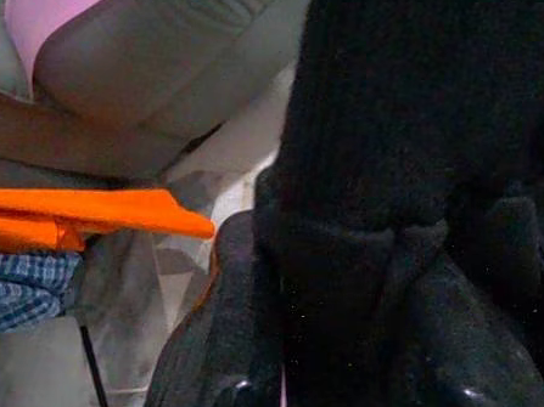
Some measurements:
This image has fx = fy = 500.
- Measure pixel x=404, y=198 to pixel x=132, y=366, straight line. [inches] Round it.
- Somewhere around 42 inches.
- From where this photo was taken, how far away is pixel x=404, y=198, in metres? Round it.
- The depth is 0.06 metres.
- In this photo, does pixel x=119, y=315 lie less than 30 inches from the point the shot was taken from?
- no
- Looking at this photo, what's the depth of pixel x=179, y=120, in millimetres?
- I'd say 903 millimetres.
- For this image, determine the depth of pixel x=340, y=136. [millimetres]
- Maybe 57 millimetres.
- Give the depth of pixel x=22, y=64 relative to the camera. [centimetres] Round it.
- Roughly 71 centimetres.
